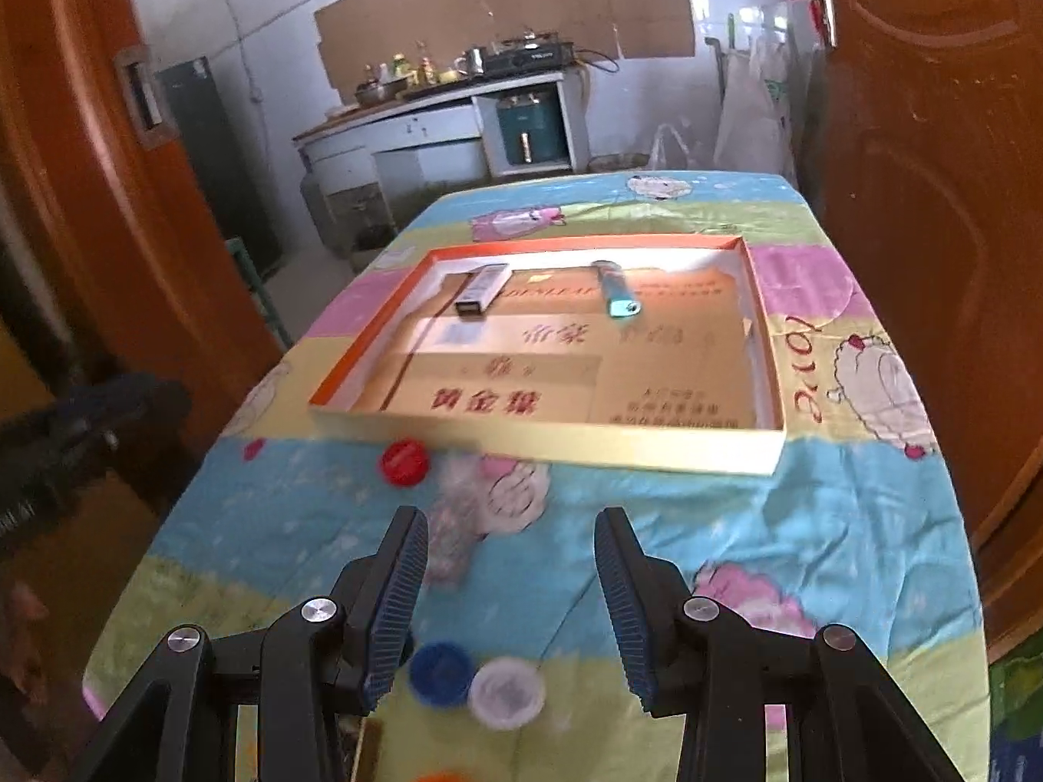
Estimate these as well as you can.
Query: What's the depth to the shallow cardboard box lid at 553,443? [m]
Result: It's 0.255 metres away.
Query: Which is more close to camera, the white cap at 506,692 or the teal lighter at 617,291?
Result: The white cap, it seems.
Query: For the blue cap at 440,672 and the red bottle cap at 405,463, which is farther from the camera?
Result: It's the red bottle cap.
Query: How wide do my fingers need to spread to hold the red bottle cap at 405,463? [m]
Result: My estimate is 0.033 metres.
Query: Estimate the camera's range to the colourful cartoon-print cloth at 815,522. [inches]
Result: It's 7.8 inches away.
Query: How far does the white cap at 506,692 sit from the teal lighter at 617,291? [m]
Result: I get 0.286 metres.
